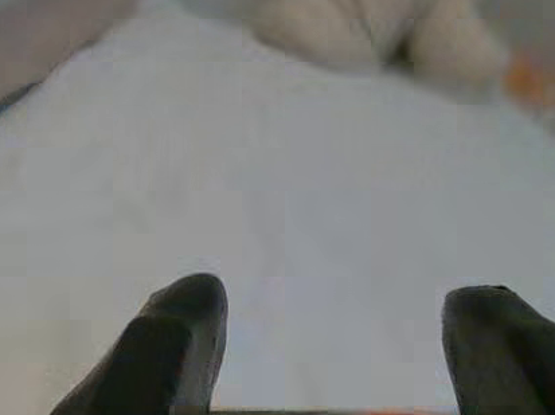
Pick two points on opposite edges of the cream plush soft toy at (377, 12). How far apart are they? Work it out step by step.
Real span ≈ 38.5 cm
Opposite edges: (258, 12), (479, 12)
Span in the image = 479 - 258 = 221 px
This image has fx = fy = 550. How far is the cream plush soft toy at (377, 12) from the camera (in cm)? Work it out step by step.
Depth = focal length · real span / span in the image = 550 · 38.5 / 221 = 95.8 cm
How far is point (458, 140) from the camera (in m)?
0.788
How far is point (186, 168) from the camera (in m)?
0.466
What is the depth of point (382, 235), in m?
0.461
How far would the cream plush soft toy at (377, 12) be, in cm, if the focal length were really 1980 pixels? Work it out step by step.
Depth = focal length · real span / span in the image = 1980 · 38.5 / 221 = 344.9 cm
